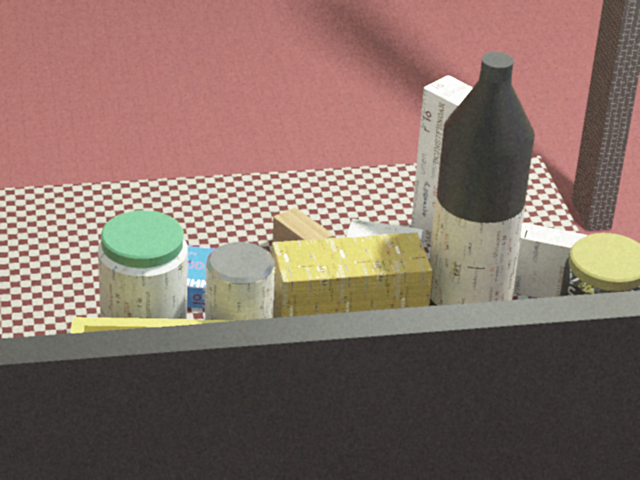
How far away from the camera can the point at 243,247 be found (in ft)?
5.43

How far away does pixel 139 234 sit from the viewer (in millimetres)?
1641

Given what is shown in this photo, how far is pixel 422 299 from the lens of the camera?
5.575ft

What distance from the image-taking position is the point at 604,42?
9.418ft

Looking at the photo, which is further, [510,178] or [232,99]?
[232,99]

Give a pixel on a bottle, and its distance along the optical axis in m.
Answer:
(481, 191), 1.633 m

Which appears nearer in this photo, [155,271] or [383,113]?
[155,271]

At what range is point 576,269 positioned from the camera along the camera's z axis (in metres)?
1.68

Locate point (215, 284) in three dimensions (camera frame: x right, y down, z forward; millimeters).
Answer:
(-99, 42, 1627)

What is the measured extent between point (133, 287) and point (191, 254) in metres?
0.18

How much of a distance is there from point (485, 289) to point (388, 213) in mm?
259

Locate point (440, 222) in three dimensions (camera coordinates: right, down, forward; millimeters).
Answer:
(118, -17, 1684)

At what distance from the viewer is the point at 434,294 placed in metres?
1.73

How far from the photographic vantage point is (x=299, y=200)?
1946 mm

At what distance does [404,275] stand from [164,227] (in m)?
0.24

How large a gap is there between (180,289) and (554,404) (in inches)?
31.93

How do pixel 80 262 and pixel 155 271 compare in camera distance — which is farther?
pixel 80 262

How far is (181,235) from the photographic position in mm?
1643
